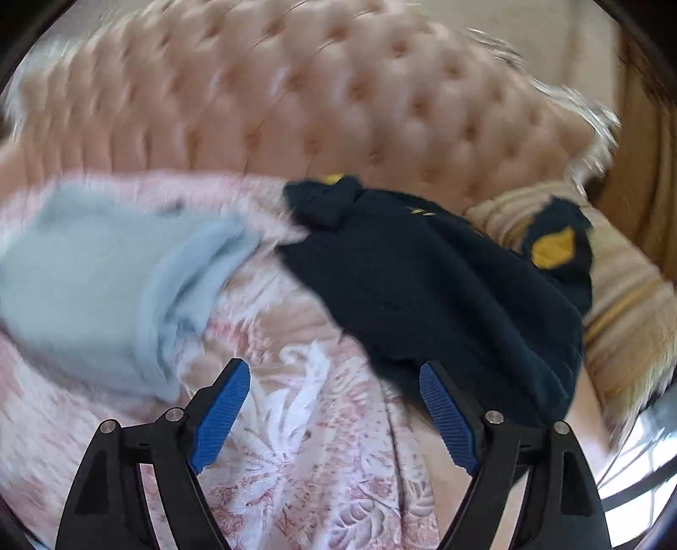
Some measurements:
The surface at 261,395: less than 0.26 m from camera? Yes.
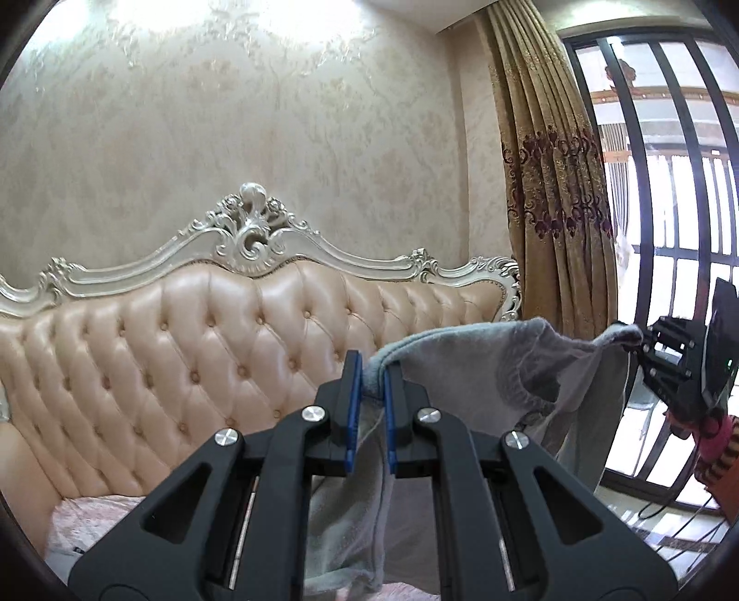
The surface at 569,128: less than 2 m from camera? Yes.
